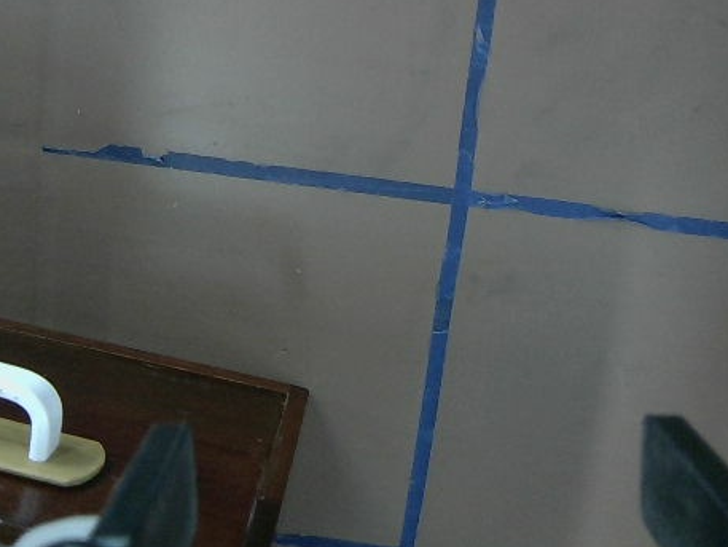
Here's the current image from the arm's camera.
Question: What is the remaining forward travel for the fingers to reach the white handle at column 19, row 385?
Answer: It's 124 mm.

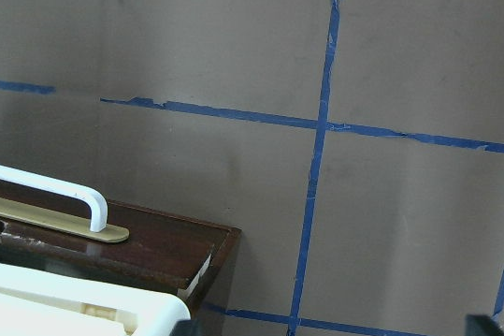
Question: What is the remaining forward travel for the fingers to reach the white handle at column 86, row 194?
Answer: It's 182 mm.

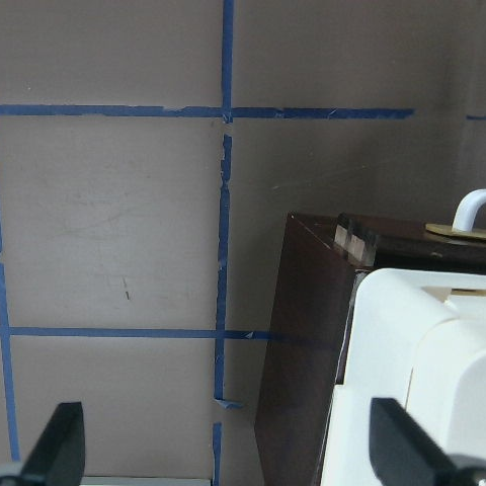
Question: What is the remaining forward travel for the fingers to reach the white handle at column 478, row 197?
Answer: It's 196 mm.

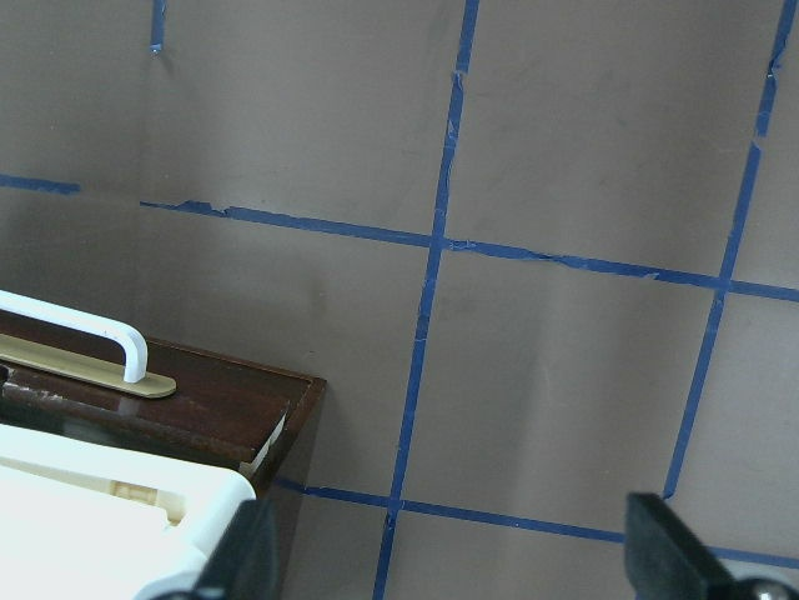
Question: What is the remaining forward travel for the fingers to reach the white handle at column 122, row 334?
Answer: It's 180 mm.

